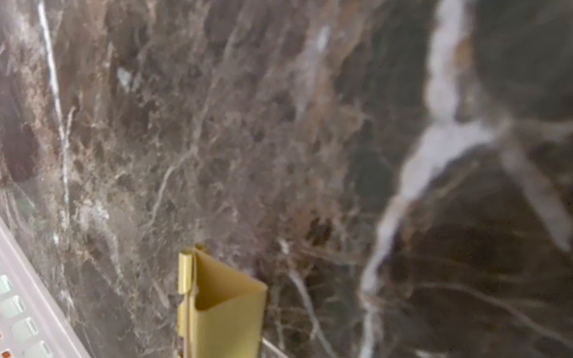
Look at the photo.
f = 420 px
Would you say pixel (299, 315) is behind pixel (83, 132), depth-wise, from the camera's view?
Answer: No.
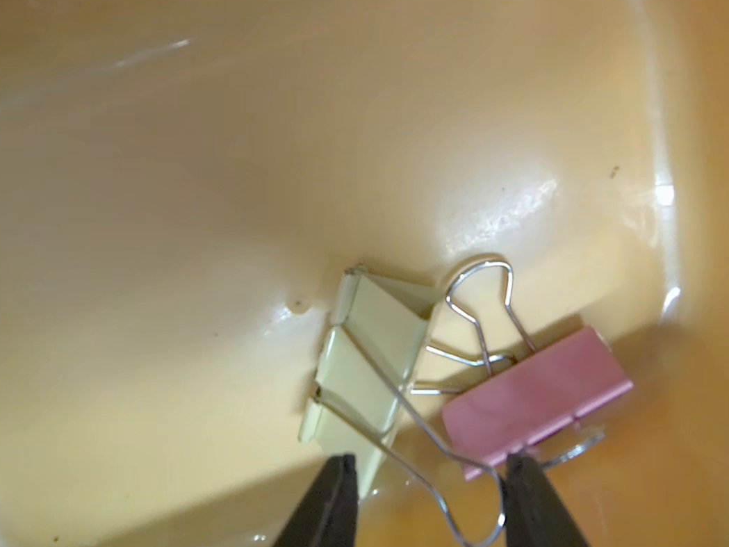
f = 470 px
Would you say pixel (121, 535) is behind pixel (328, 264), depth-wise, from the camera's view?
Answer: Yes.
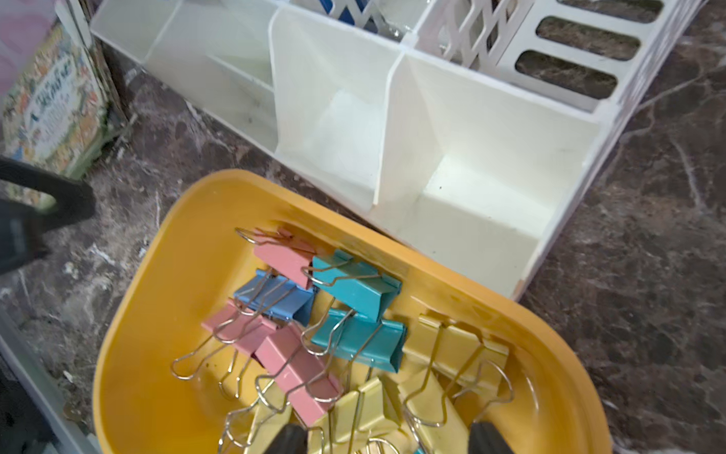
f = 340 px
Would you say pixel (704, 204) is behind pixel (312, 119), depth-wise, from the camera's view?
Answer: No.
